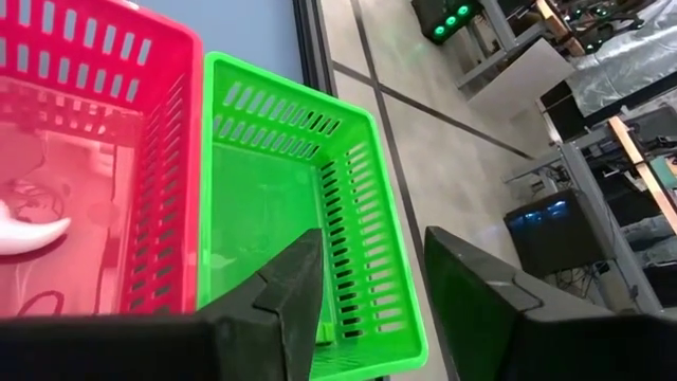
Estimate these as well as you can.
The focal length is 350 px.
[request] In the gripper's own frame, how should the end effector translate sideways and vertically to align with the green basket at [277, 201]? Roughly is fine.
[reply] left: 5 centimetres, down: 3 centimetres
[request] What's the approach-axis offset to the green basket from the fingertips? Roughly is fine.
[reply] approx. 11 centimetres
